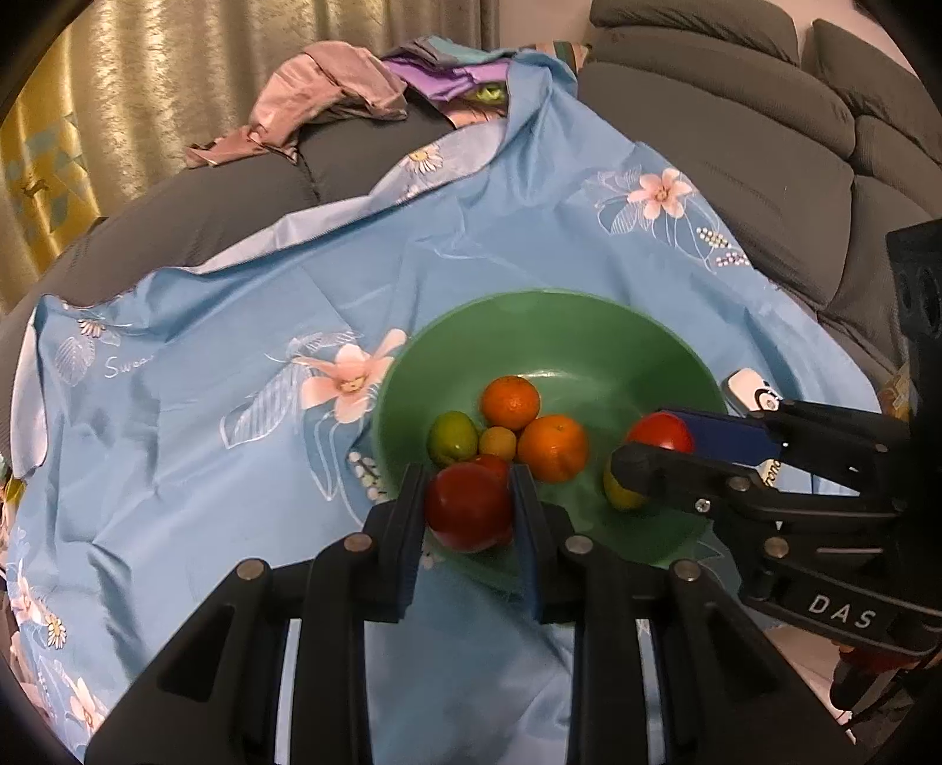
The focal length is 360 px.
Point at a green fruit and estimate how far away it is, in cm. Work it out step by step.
Position in the image: (451, 439)
Opposite edges: (427, 444), (478, 431)
Span in the image = sqrt((478 - 427)**2 + (444 - 431)**2) = 53 px
Actual span ~ 3.5 cm
Depth = focal length * actual span / span in the image = 360 * 3.5 / 53 = 23.8 cm
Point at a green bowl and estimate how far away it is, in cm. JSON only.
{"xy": [589, 329], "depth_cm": 26.1}
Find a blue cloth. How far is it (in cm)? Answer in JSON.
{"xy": [235, 293], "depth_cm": 42.3}
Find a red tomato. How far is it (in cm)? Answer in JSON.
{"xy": [467, 515], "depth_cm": 9.8}
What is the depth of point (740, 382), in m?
0.274
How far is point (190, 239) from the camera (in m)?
0.359
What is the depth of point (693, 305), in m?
0.378
